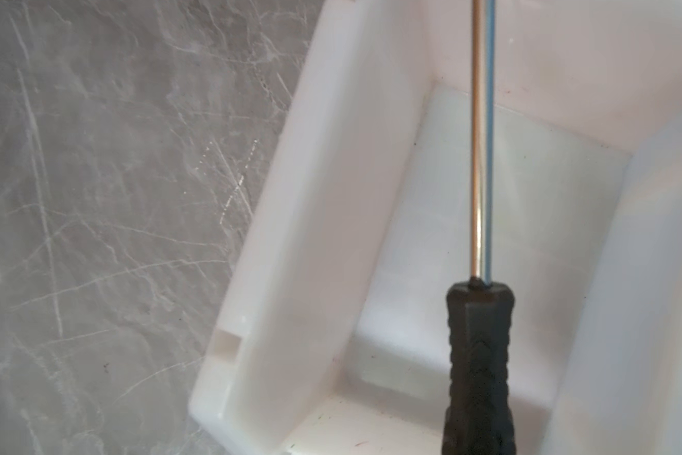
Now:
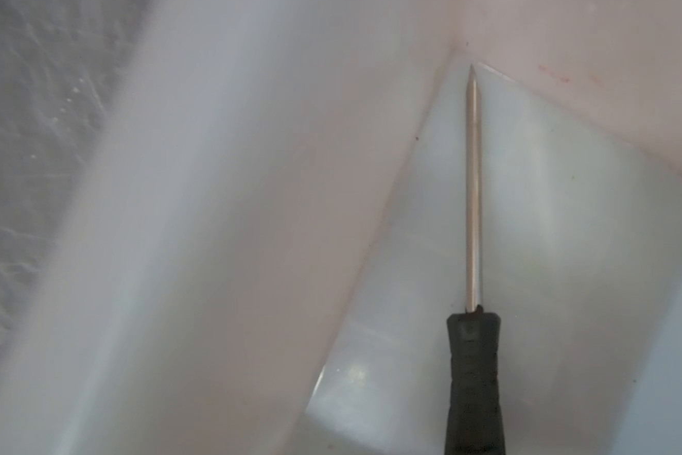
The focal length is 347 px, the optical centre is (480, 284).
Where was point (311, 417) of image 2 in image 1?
[360, 337]
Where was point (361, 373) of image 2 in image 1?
[391, 304]
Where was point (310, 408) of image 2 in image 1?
[358, 331]
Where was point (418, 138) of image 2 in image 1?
[417, 144]
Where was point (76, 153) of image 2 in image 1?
[209, 181]
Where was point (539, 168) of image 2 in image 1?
[501, 153]
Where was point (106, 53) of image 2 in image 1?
[224, 118]
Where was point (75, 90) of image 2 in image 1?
[207, 142]
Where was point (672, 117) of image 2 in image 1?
[579, 105]
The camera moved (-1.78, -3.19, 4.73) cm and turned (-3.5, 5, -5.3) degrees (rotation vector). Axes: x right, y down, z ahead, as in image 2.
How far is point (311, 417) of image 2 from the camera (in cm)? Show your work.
In image 1: (360, 337)
Lens distortion: small, but non-square pixels can throw off triangulation
Depth by eye: about 10.9 cm
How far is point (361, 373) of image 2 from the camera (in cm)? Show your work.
In image 1: (391, 304)
Lens distortion: small
Corrected for the turn = (391, 304) rotated by (3.5, -5, 5.3) degrees = (358, 273)
Disparity in y = 273 - 373 = -100 px
Pixels from centre = 273 - 284 = -11 px
Depth = (focal length * move down - pixels from centre * move ahead) / disparity = (347 * (-3.19) - (-11) * 4.73) / (-100) = (-1106.93 - (-52.03)) / (-100) = -1054.9 / (-100) = 10.5 cm
